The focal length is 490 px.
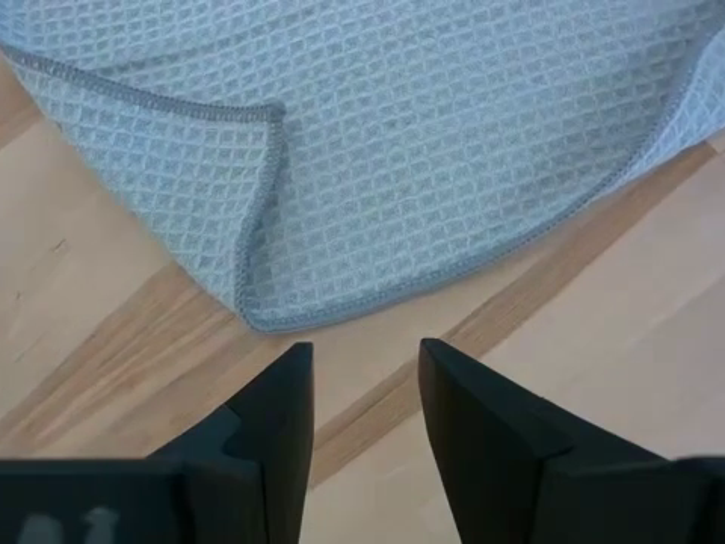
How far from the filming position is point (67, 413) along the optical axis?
186mm

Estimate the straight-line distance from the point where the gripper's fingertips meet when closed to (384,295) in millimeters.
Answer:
82

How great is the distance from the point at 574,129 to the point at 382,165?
0.253 ft

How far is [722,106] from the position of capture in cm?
20.2

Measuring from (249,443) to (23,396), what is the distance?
7.07 inches

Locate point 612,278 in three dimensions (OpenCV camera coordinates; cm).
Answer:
(9.3, 0.3, 19.2)

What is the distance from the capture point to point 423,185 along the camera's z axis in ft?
0.652

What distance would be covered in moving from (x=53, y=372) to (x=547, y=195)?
0.691ft

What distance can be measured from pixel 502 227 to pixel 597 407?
2.92 inches

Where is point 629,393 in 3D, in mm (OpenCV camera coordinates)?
(96, 44, 185)

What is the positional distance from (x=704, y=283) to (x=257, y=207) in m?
0.171

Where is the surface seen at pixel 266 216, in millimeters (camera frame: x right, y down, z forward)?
(-39, -23, 198)

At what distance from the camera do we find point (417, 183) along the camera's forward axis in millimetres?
199

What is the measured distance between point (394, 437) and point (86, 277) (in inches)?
5.54

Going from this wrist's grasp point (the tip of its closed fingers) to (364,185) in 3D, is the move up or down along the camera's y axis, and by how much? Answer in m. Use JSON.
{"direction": "up", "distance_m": 0.055}

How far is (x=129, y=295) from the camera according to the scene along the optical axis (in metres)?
0.193

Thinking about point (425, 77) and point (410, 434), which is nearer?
point (410, 434)

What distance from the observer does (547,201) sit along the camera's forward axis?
19.7 centimetres

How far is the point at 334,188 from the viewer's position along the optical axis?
198mm

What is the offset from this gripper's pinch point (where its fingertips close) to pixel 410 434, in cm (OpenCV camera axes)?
(1.7, 4.0, 7.4)

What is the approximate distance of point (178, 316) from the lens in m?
0.192

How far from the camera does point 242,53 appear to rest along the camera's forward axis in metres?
0.210

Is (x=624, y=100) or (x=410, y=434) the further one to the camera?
(x=624, y=100)

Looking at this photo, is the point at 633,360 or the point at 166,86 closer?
the point at 633,360

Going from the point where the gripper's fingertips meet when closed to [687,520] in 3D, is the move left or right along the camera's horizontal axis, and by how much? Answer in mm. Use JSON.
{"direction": "right", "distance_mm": 25}
